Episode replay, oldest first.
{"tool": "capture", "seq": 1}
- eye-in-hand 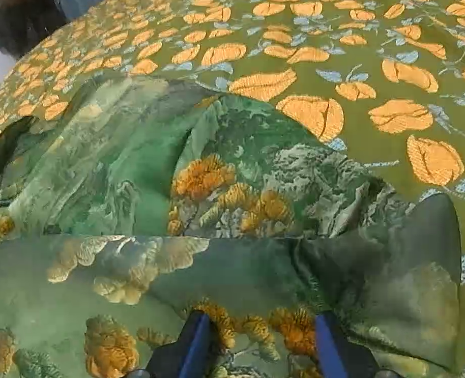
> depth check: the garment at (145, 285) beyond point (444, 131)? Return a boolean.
false
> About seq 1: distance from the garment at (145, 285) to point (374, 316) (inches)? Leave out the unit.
3.0
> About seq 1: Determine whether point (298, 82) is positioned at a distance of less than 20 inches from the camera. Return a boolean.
true
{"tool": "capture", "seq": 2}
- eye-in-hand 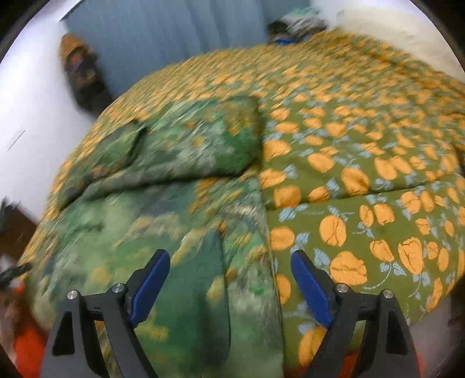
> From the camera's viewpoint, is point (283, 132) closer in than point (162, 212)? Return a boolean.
false
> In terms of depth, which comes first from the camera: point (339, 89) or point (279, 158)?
point (279, 158)
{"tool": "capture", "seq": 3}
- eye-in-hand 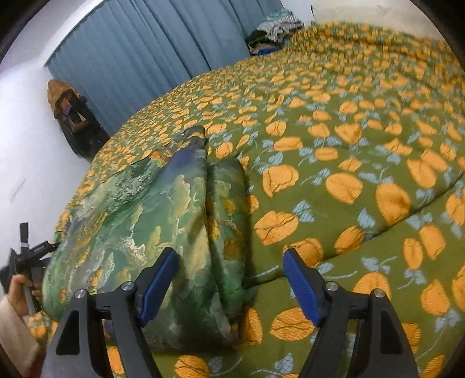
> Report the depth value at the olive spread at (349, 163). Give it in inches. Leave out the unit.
6.3
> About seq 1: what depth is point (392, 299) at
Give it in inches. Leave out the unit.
3.4
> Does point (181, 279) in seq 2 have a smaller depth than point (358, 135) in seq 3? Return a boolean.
true
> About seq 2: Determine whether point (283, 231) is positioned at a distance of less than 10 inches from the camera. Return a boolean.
true
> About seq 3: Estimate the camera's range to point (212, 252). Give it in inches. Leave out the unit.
4.8
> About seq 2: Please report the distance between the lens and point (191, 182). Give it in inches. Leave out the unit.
9.3
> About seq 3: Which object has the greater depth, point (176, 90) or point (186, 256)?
point (176, 90)
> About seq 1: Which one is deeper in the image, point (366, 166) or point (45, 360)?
point (366, 166)
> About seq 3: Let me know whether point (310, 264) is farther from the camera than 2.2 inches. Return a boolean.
true
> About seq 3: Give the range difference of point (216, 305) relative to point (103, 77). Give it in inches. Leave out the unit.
-55.0
